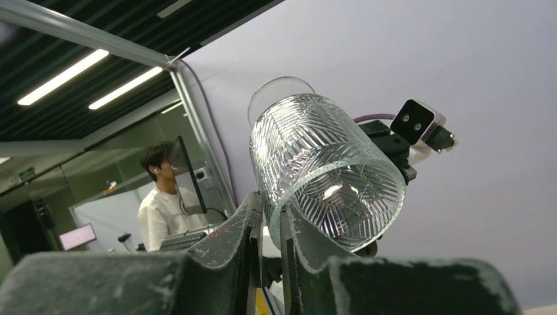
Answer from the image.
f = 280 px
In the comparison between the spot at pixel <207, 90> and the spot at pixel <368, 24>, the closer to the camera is the spot at pixel <368, 24>.
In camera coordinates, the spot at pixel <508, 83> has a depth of 64.7 cm.
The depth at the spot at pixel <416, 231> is 73.7 cm.
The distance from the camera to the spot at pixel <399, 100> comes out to 71.1 cm.
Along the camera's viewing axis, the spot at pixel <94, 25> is 203.3 cm out.
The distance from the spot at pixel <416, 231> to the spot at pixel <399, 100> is 34.1 cm.
